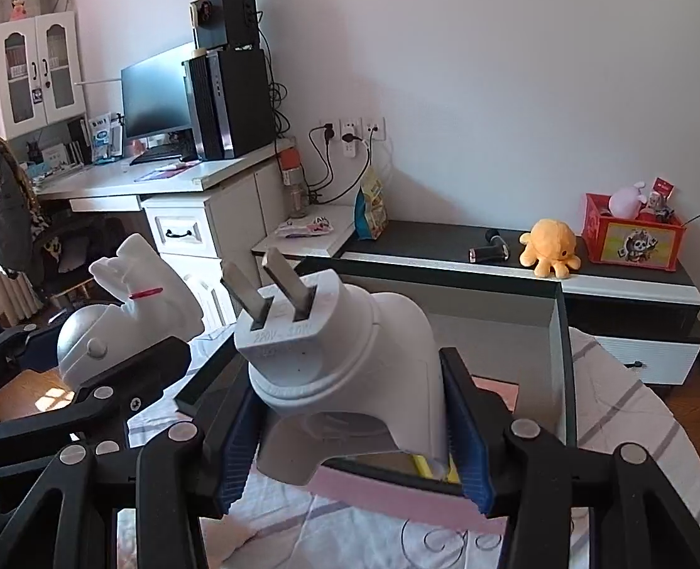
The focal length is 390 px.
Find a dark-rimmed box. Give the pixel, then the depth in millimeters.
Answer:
(562, 365), 273 millimeters

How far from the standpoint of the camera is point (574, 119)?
3.392 feet

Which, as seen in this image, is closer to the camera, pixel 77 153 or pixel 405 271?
pixel 405 271

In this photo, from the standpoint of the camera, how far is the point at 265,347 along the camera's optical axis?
0.270 ft

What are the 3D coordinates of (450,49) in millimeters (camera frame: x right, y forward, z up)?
(331, 1072, 766)

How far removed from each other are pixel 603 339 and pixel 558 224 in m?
0.372

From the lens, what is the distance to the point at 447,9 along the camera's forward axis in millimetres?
1002

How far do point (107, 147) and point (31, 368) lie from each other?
2220 millimetres

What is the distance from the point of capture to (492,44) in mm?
1015

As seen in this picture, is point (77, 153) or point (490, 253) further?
point (77, 153)

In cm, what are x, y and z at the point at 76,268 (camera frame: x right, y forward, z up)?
(-125.4, 145.5, 5.2)

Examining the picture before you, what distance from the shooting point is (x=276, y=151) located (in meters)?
1.350

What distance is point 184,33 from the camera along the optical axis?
53.46 inches

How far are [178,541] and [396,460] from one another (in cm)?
23.8

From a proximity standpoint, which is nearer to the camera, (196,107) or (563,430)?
(563,430)

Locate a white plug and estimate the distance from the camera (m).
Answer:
[333, 359], 0.083 m

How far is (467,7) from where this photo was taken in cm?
97.5

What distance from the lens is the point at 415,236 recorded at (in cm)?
132.7

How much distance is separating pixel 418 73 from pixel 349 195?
533 mm
